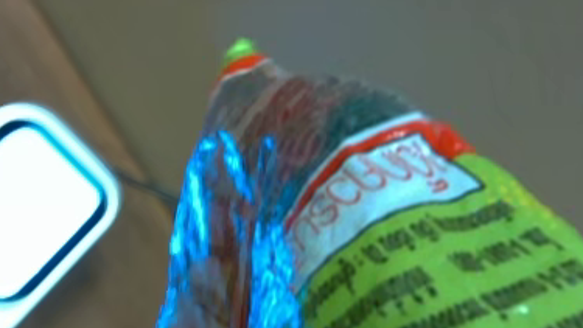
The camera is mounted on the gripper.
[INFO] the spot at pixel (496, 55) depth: 9.2 in
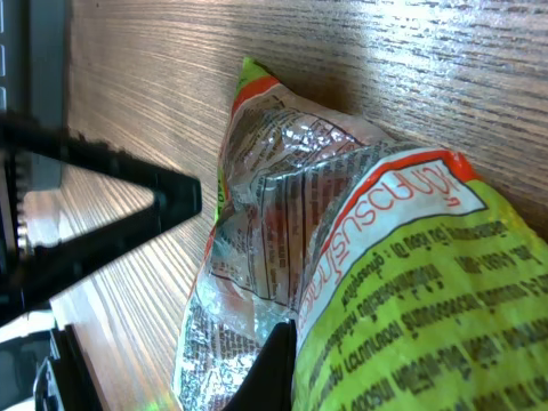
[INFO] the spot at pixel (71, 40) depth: 13.5 in
